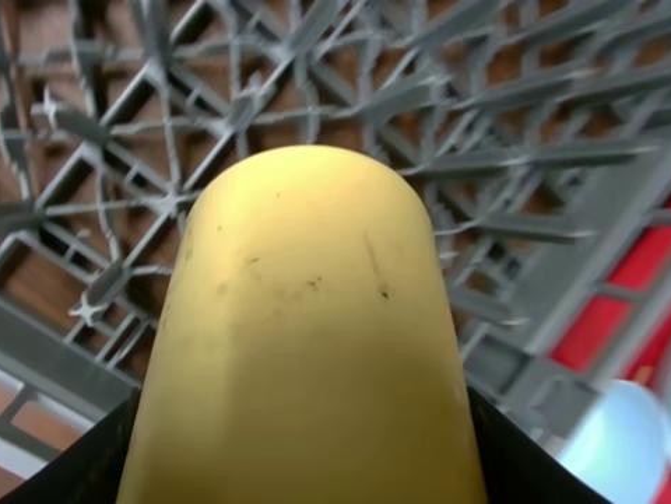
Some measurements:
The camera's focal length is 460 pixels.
**How far away does the cup seen at column 306, row 322 sit from the point where this was shot?**
7.8cm

**Report the point-to-point distance between point column 351, row 210 and the cup seen at column 306, row 322.**
2.7cm

**Depth difference? point column 343, row 63 vs. point column 351, row 210.**
17.0cm

**Estimate the distance that separates point column 343, row 63 and point column 418, row 156.**
7.0cm

